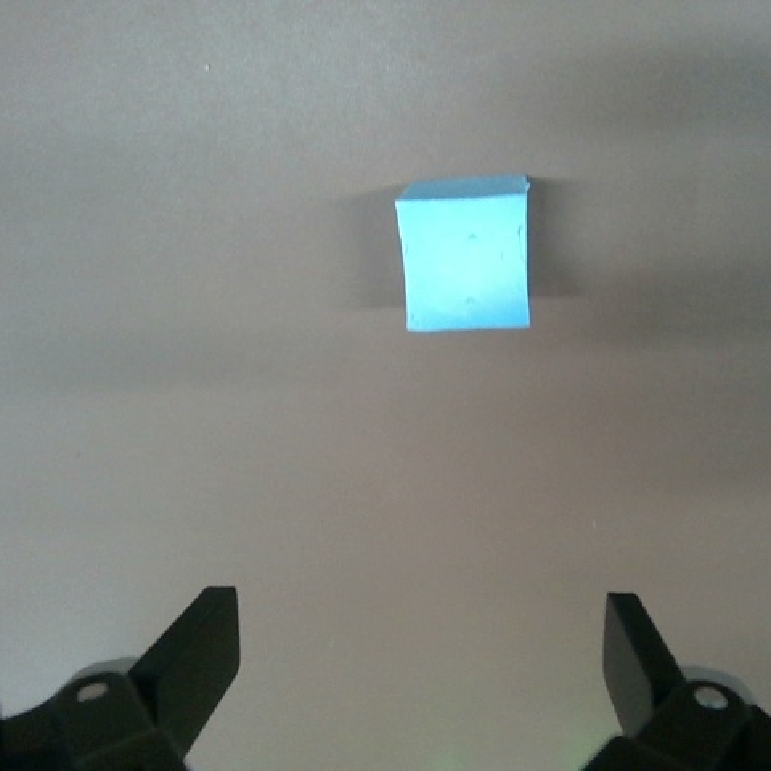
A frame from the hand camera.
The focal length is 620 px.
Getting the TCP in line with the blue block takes ten millimetres to the right and one hundred twenty-five millimetres up.
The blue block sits two hundred seventy-one millimetres from the camera.
